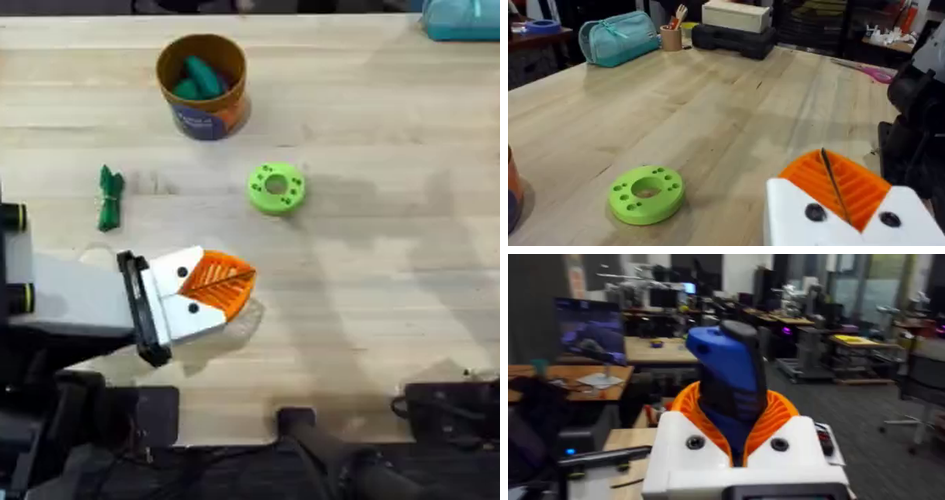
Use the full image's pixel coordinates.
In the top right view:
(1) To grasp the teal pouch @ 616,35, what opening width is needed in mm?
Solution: 108
